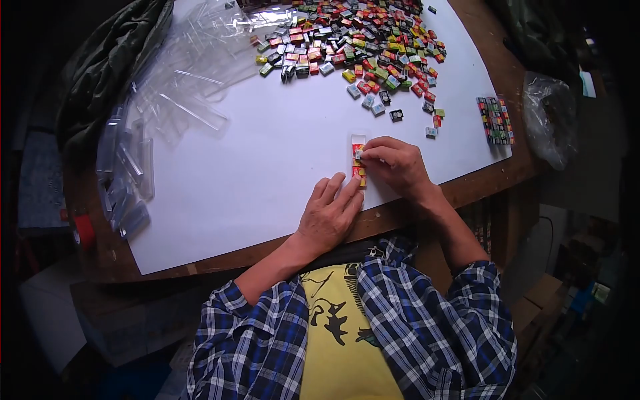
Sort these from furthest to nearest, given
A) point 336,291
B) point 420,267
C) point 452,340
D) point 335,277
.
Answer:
point 420,267 > point 335,277 > point 336,291 > point 452,340

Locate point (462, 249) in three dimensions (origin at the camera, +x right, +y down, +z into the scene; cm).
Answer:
(24.5, 8.1, 29.0)

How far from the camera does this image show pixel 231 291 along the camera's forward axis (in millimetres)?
304

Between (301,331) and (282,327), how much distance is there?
0.073 ft

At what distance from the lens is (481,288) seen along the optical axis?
225 mm

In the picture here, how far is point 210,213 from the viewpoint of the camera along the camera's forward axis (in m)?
0.359

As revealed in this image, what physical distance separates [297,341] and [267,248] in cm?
21.3

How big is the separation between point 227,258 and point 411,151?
38.9 centimetres

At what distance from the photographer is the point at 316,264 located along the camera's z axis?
34.6 centimetres

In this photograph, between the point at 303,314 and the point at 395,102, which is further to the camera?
the point at 395,102

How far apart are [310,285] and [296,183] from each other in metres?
0.175

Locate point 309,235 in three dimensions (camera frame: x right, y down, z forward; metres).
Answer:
(-0.020, 0.053, 0.336)

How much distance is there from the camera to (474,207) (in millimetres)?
622

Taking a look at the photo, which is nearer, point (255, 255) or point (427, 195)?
point (427, 195)

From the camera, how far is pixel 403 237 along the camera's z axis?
1.434 feet

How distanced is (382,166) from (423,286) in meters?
0.196

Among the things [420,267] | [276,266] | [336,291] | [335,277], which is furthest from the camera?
[420,267]

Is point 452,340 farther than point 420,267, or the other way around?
point 420,267

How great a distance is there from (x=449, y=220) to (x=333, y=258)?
0.696 feet

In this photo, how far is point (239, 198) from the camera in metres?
0.359

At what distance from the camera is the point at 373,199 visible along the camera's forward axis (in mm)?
376

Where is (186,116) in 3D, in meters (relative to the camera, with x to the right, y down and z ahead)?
(-0.276, -0.178, 0.328)

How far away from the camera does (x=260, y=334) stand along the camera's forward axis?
0.217 metres
